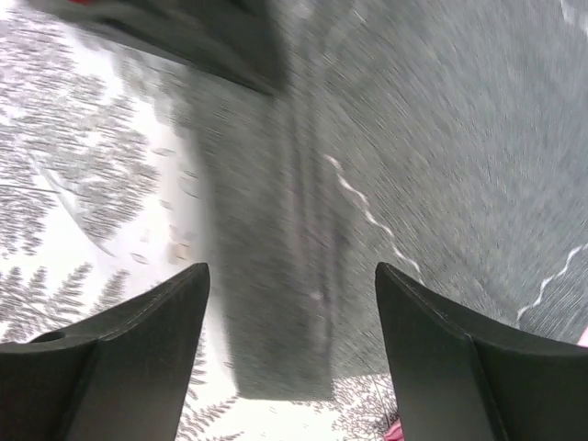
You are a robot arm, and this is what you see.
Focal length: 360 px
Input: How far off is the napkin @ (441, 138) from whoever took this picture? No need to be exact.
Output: 185 mm.
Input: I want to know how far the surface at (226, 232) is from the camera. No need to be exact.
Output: 180 mm.
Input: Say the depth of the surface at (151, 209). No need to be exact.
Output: 177 mm.
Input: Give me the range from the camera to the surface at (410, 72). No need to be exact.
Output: 177 mm.
